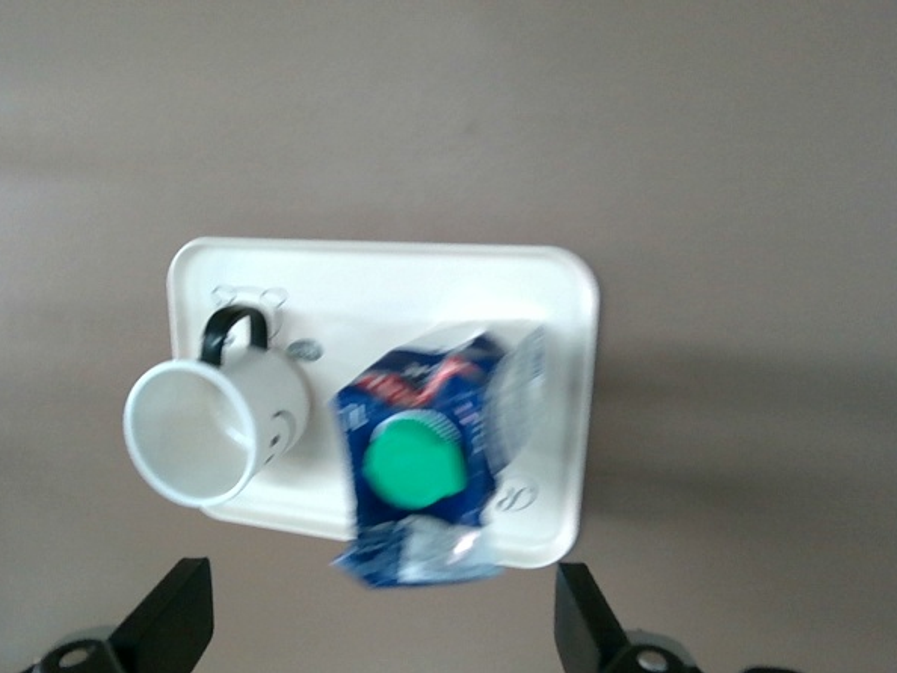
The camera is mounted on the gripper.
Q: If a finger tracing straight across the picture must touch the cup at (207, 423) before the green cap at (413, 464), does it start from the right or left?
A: Left
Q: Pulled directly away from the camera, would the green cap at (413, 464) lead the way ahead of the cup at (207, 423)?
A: No
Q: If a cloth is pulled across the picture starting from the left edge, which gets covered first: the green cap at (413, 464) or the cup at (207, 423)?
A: The cup
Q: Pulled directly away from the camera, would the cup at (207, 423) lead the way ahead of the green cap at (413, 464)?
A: Yes
